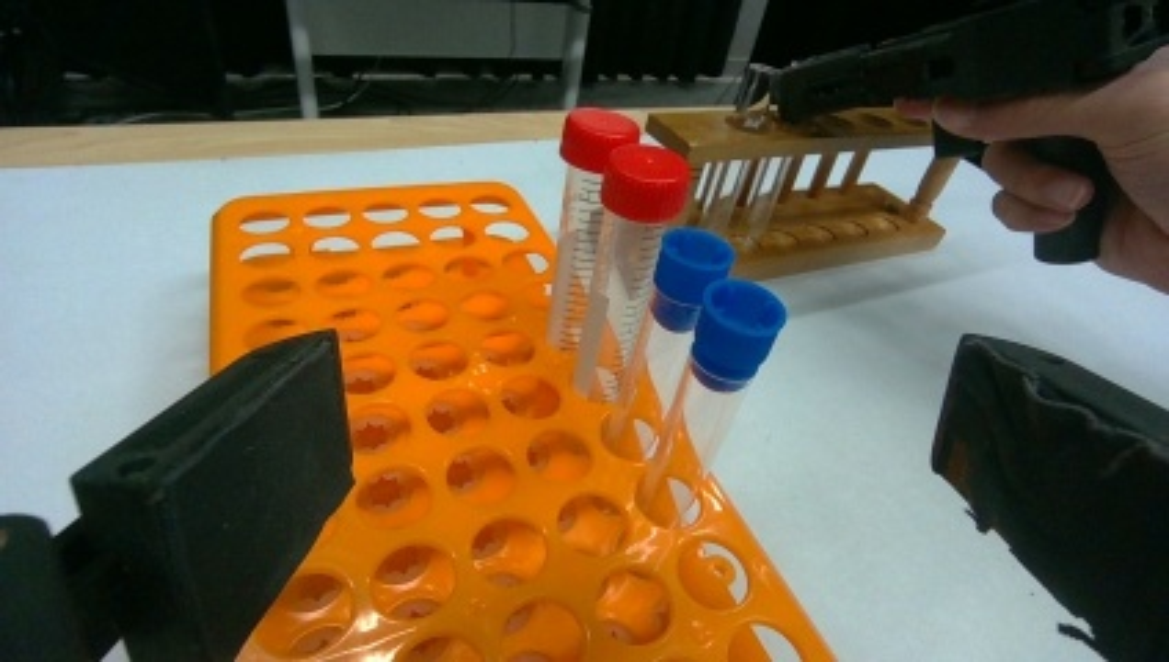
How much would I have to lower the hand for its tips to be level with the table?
~10.6 cm
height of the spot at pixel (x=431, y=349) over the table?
~4.7 cm
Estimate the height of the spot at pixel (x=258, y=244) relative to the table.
~4.7 cm
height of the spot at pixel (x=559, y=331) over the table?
~5.5 cm
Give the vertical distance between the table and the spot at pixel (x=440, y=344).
~4.8 cm
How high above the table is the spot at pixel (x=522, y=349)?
~4.6 cm
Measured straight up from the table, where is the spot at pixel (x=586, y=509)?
~4.4 cm
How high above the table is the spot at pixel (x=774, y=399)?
~0.0 cm
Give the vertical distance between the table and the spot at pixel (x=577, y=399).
~4.8 cm
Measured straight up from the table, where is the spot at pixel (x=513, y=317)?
~4.8 cm
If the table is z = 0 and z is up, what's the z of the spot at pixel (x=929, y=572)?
~0.0 cm
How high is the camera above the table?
~18.3 cm
